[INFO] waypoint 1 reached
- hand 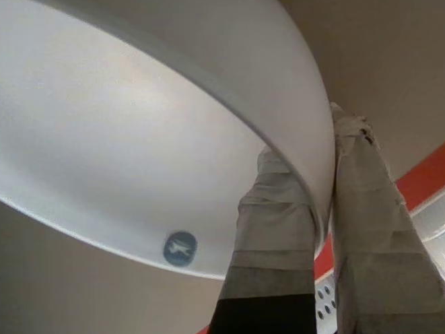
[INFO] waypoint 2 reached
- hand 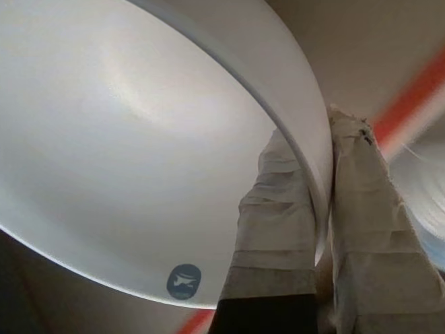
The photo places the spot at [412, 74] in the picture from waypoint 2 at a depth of 0.142 metres.
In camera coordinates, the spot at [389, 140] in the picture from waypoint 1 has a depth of 0.137 metres.
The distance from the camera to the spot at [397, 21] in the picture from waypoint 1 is 0.131 metres.
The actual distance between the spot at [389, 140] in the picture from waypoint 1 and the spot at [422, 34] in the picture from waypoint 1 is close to 0.035 metres.
